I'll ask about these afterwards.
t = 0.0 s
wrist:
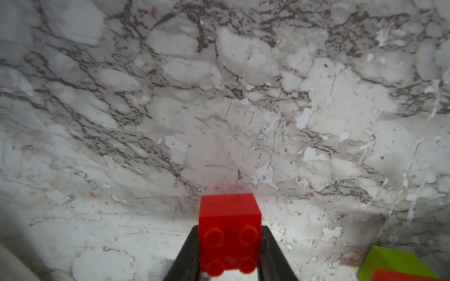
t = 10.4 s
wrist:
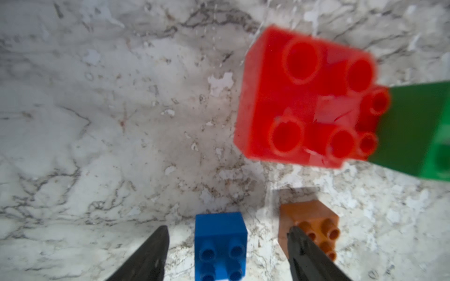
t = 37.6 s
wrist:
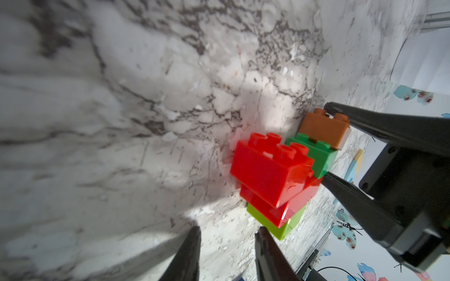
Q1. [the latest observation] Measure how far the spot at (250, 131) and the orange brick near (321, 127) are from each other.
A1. Approximately 6.9 centimeters.

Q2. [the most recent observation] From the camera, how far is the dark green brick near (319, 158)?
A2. Depth: 11.7 centimeters.

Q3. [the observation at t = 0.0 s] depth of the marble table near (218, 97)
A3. The marble table near (218, 97) sits about 9.6 centimeters away.

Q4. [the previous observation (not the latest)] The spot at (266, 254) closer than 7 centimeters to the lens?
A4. no

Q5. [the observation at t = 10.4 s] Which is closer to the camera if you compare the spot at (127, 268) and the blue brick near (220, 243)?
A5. It's the spot at (127, 268).

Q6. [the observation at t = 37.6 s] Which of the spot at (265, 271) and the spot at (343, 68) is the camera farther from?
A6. It's the spot at (343, 68).

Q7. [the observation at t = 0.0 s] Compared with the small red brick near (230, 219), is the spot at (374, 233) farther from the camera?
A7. yes

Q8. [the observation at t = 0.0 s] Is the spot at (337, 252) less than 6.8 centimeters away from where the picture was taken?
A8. no

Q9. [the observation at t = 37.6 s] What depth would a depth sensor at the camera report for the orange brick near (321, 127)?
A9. Depth: 12.9 centimeters.

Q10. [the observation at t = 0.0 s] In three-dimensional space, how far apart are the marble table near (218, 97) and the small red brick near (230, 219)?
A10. Just about 6.4 centimeters.

